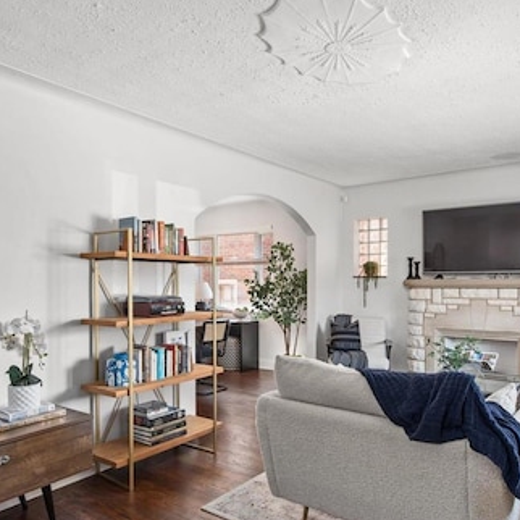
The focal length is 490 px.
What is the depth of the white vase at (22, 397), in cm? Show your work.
Edge pixels: (7, 397), (42, 397)
True span ≈ 18.6 cm
Span in the image = 42 − 7 = 35 px
Distance = focal length × true span ÷ span in the image = 490 × 18.6 ÷ 35 = 260.4 cm
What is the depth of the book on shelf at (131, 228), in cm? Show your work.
Edge pixels: (133, 216), (133, 251)
True span ≈ 23.7 cm
Span in the image = 251 − 216 = 35 px
Distance = focal length × true span ÷ span in the image = 490 × 23.7 ÷ 35 = 331.8 cm
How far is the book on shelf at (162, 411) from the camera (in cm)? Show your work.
Edge pixels: (134, 421), (182, 409)
True span ≈ 34.4 cm
Span in the image = √((182 − 134)² + (421 − 409)²) = 49 px
Distance = focal length × true span ÷ span in the image = 490 × 34.4 ÷ 49 = 344.0 cm
